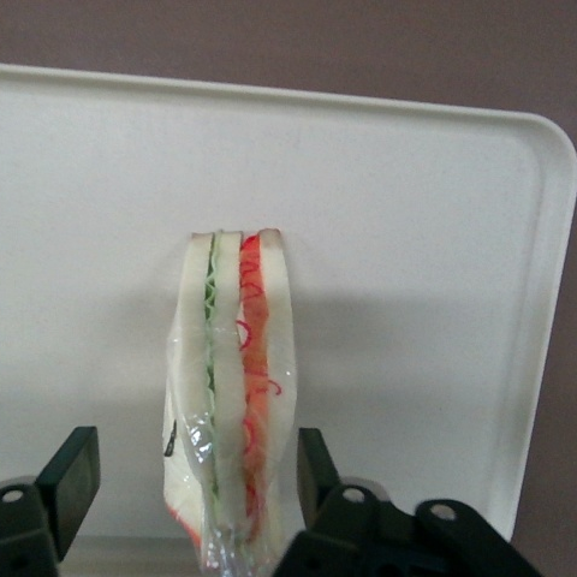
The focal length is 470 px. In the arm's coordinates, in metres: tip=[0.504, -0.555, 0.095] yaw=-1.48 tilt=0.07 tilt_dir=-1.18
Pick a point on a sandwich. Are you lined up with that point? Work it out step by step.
Sandwich: at (228, 416)
Spot straight below the gripper: (200, 422)
Offset right in the image ≈ 0.011 m
Offset up in the image ≈ 0.001 m
Image right, in the arm's axes = (cos(yaw), sin(yaw)) = (cos(-1.48), sin(-1.48)) = (0.091, -0.996)
Image up, in the arm's axes = (-sin(yaw), cos(yaw)) = (0.996, 0.091)
Move = offset right × image right + offset up × image up = 0.011 × (0.091, -0.996) + 0.001 × (0.996, 0.091) = (0.002, -0.011) m
New position = tip + move = (0.504, -0.555) + (0.002, -0.011) = (0.506, -0.566) m
Length of the move = √(0.002² + (-0.011)²) = 0.011 m
Lined up (within 0.02 m)? 0.011 < 0.02, so yes
